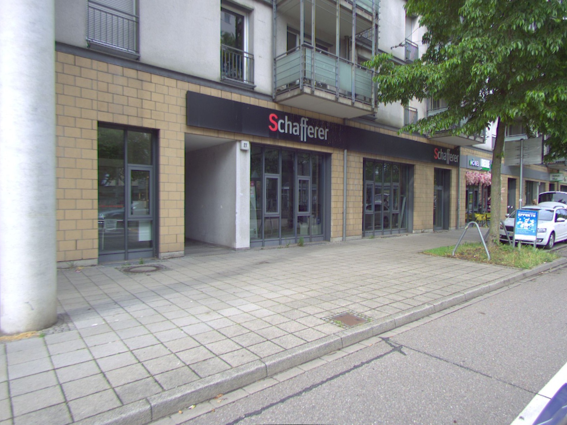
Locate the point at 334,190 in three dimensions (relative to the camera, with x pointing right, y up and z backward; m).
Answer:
(1.75, 0.75, -12.06)

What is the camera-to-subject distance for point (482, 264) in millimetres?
8082

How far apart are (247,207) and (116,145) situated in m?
4.69

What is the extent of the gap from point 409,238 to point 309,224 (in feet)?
13.1

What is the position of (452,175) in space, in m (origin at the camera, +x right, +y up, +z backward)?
(8.53, 1.81, -17.45)

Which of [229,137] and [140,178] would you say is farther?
[140,178]

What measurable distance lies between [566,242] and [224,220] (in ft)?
43.1

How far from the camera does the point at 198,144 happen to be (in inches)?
419

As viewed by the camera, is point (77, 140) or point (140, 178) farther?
point (140, 178)

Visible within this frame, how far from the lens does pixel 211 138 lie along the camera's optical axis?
31.6ft

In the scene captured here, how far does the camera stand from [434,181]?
1624 cm

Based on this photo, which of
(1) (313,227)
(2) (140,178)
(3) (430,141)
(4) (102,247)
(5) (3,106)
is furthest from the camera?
(3) (430,141)

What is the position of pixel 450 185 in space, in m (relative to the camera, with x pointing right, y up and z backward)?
(8.44, 1.35, -17.53)

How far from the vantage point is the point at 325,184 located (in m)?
12.3

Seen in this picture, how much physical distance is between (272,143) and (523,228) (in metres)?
7.90

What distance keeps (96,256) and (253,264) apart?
3458mm

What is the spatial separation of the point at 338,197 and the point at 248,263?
5.26m

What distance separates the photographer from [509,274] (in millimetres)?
7039

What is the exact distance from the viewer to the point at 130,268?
7169mm

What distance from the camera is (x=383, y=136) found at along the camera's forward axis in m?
13.5

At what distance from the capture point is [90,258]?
7520 millimetres

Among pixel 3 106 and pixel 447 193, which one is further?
pixel 447 193

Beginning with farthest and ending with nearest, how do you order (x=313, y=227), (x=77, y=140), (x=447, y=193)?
(x=447, y=193), (x=313, y=227), (x=77, y=140)
